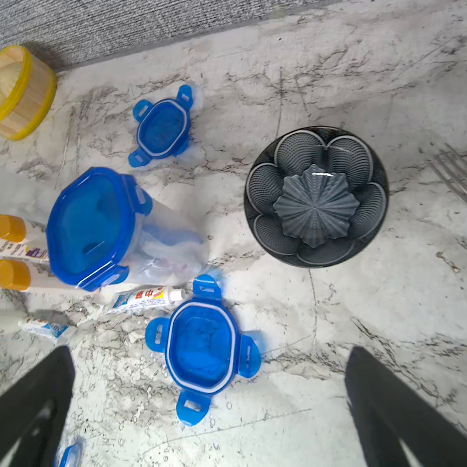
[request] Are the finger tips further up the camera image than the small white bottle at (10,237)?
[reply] No.
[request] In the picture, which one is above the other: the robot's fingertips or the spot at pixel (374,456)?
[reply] The robot's fingertips.
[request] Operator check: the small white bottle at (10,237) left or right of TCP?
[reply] Left.
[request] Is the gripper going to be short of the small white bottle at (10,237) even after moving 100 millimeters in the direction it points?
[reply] Yes.
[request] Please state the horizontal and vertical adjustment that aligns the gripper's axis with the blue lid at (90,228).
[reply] Left 96 millimeters, then down 31 millimeters.
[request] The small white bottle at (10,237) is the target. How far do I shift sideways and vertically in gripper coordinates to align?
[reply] Left 220 millimeters, then down 85 millimeters.
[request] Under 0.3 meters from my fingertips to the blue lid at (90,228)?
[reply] Yes.
